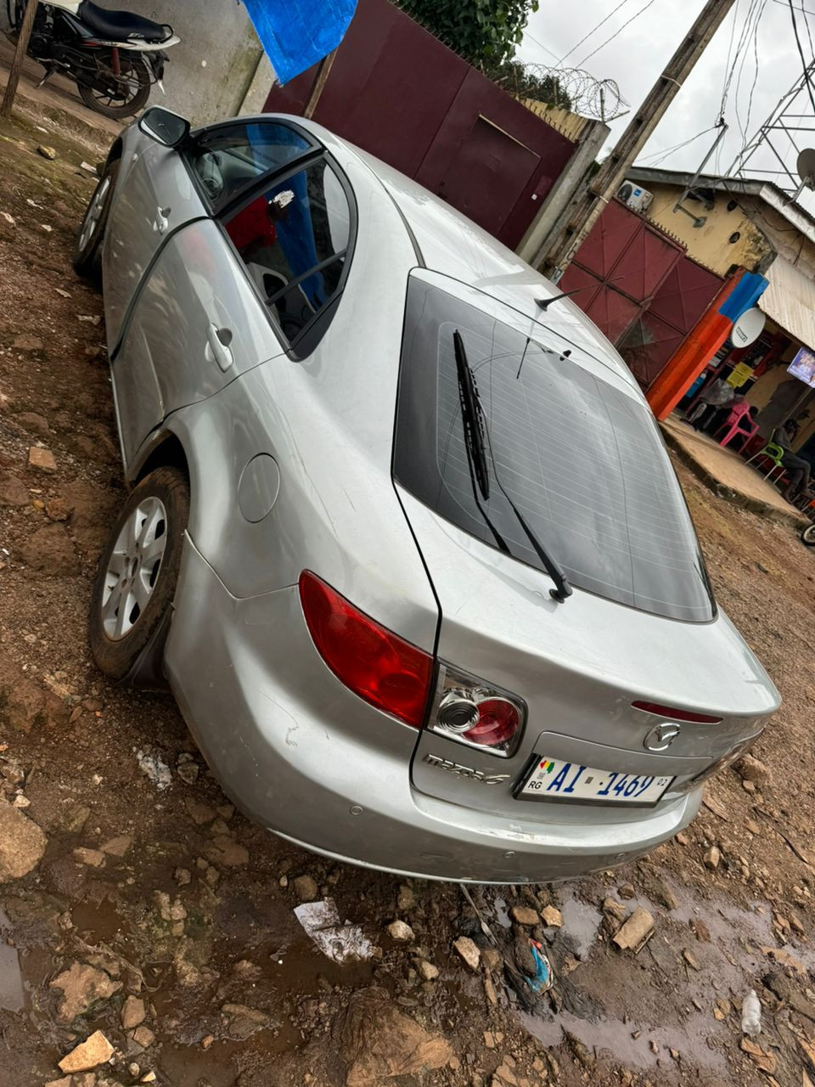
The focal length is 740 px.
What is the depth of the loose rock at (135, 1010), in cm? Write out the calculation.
Edge pixels: (132, 995), (132, 1029)
Physical size: about 7.5 cm
Apparent size = 1029 - 995 = 34 px
Distance from the camera = focal length * physical size / apparent size = 740 * 7.5 / 34 = 163.2 cm
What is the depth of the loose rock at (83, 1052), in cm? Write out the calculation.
Edge pixels: (63, 1073), (107, 1039)
Physical size: about 11.4 cm
Apparent size = sqrt((107 - 63)^2 + (1073 - 1039)^2) = 56 px
Distance from the camera = focal length * physical size / apparent size = 740 * 11.4 / 56 = 150.6 cm
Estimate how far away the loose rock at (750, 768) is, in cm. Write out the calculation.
Edge pixels: (736, 762), (767, 783)
Physical size: about 20.3 cm
Apparent size = sqrt((767 - 736)^2 + (783 - 762)^2) = 37 px
Distance from the camera = focal length * physical size / apparent size = 740 * 20.3 / 37 = 406.0 cm
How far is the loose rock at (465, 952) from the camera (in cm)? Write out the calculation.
Edge pixels: (456, 939), (479, 969)
Physical size: about 11.3 cm
Apparent size = sqrt((479 - 456)^2 + (969 - 939)^2) = 38 px
Distance from the camera = focal length * physical size / apparent size = 740 * 11.3 / 38 = 220.1 cm
